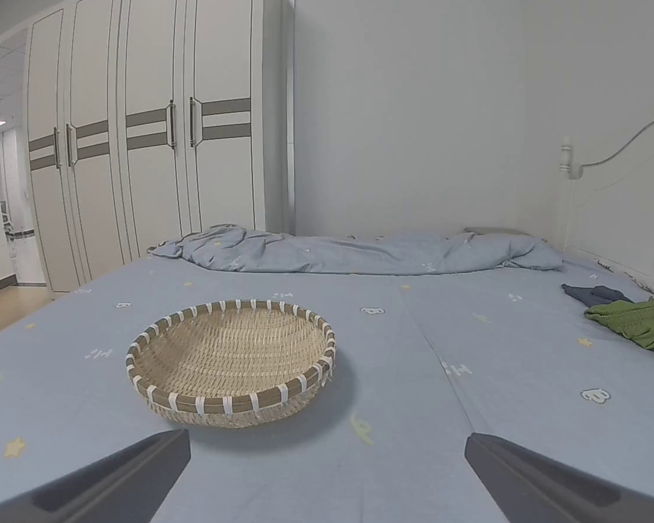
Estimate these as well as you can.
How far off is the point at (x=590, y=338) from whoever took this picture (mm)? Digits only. 500
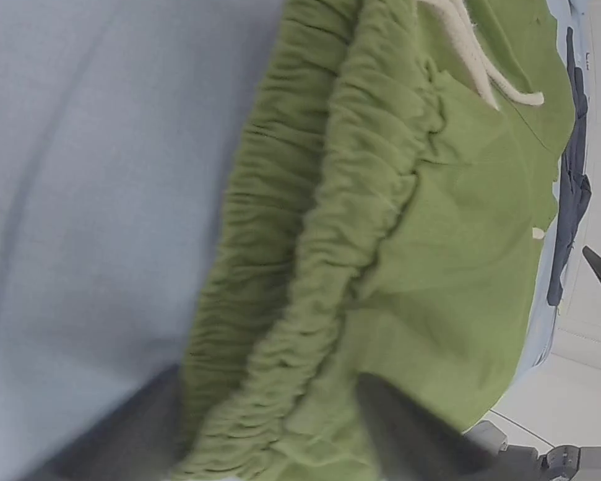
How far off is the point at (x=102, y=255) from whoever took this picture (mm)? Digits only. 68
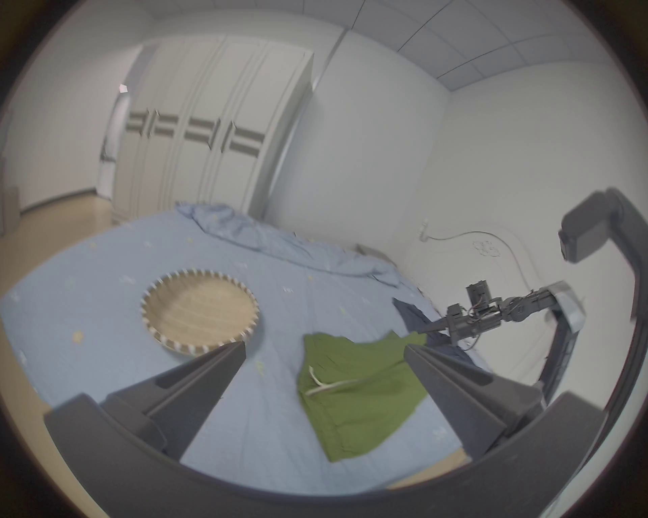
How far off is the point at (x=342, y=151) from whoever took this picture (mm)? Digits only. 1676
